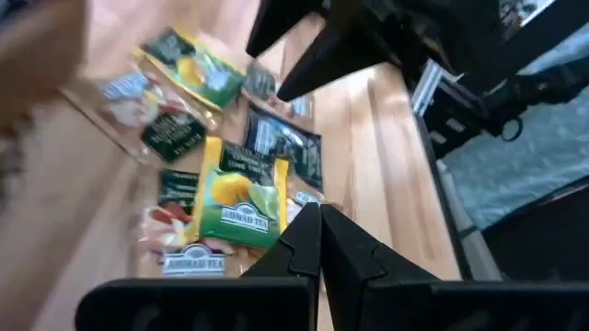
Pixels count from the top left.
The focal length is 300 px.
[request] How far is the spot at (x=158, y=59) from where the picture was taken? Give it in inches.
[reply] Estimated at 9 in.
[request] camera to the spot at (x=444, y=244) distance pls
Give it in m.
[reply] It's 0.31 m away.
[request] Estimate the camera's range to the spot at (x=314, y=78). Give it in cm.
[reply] I'd say 18 cm.
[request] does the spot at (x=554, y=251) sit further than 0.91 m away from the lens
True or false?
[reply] true
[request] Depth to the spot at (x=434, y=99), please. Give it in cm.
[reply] Depth: 55 cm.
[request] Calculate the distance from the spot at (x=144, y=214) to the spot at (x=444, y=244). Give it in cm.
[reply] About 29 cm.
